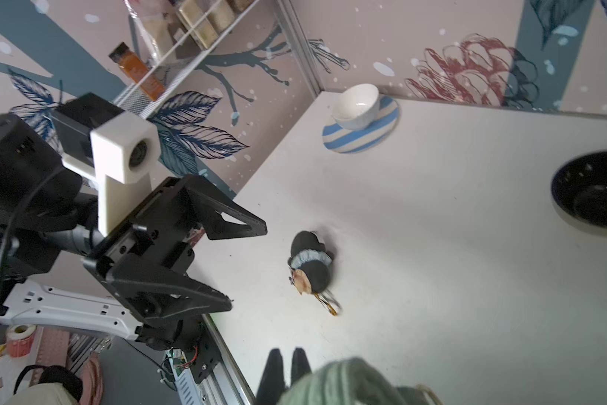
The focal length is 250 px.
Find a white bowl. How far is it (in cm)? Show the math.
Pixel: (352, 104)
Edges: (333, 107), (378, 107)
Apparent size = 378 - 333 = 45 px
Real size ≈ 11.8 cm
Distance from the camera = focal length * real size / apparent size = 250 * 11.8 / 45 = 65.6 cm
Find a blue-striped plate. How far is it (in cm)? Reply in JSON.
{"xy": [342, 141], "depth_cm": 66.7}
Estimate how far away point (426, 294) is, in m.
0.402
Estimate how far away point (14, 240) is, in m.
0.219
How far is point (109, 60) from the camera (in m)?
0.560
